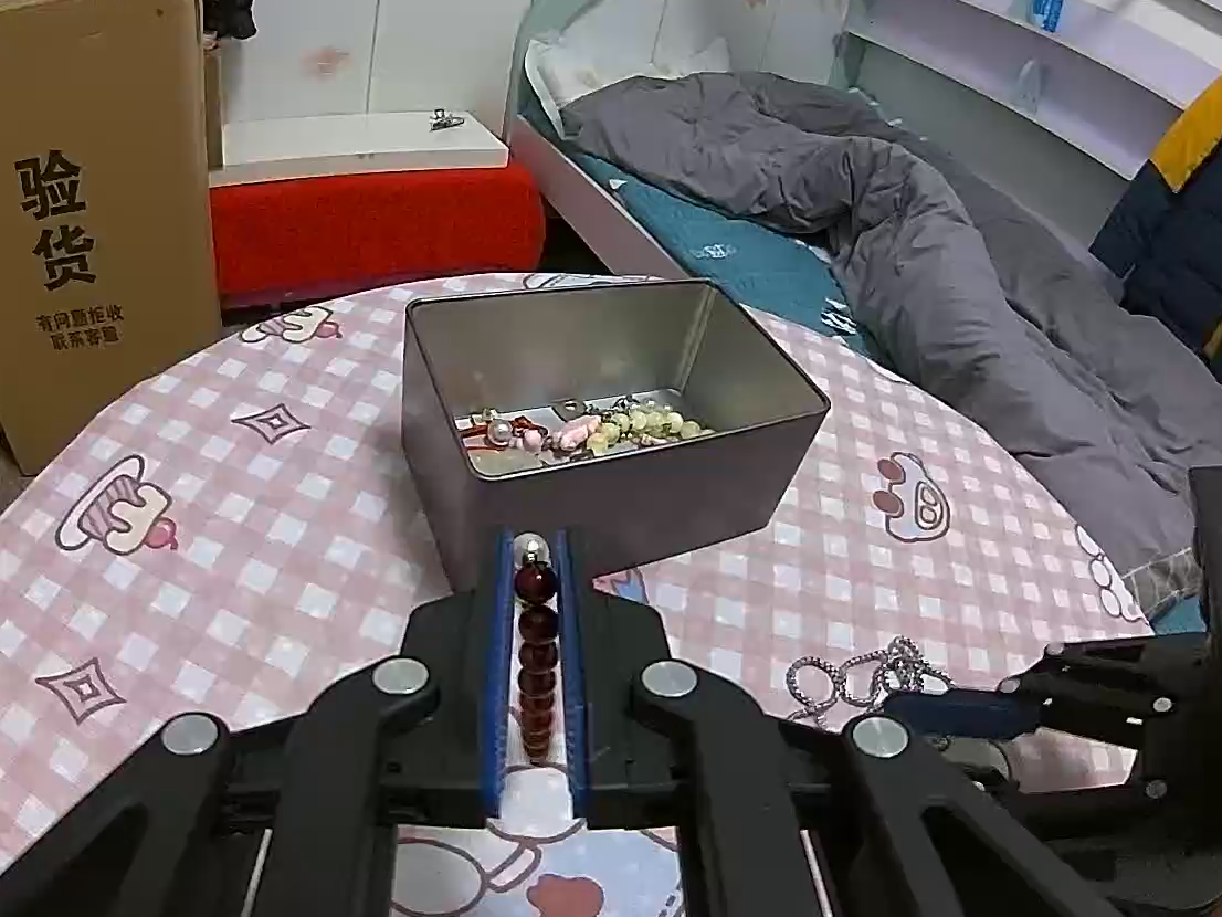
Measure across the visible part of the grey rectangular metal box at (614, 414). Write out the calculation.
Real size ≈ 11.6 cm
Edge pixels: (602, 285), (629, 566)
Apparent size = √((629 - 602)² + (566 - 285)²) = 282 px
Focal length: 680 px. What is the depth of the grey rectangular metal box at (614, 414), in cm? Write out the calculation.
Distance = focal length × real size / apparent size = 680 × 11.6 / 282 = 28.0 cm
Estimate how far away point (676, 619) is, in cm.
23.8
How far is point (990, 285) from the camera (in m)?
0.829
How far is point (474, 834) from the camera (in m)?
0.166
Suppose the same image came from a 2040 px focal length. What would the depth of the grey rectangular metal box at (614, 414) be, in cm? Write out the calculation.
Distance = focal length × real size / apparent size = 2040 × 11.6 / 282 = 83.9 cm
